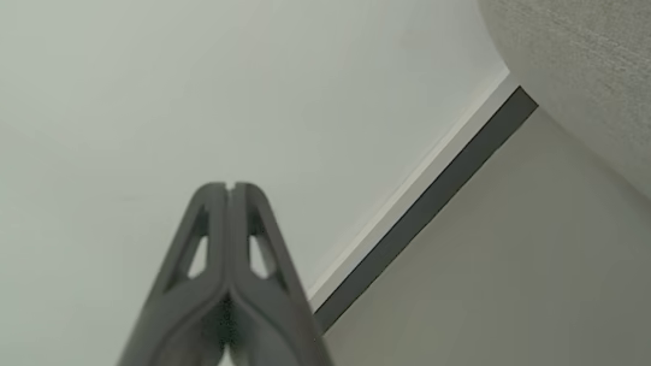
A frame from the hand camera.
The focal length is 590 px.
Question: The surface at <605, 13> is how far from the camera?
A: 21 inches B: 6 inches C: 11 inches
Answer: C

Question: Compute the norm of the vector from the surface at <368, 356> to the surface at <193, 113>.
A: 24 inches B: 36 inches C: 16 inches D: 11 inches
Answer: C

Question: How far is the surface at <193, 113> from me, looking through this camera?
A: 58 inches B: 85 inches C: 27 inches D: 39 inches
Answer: C

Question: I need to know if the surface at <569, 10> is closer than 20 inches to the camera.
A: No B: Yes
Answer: B

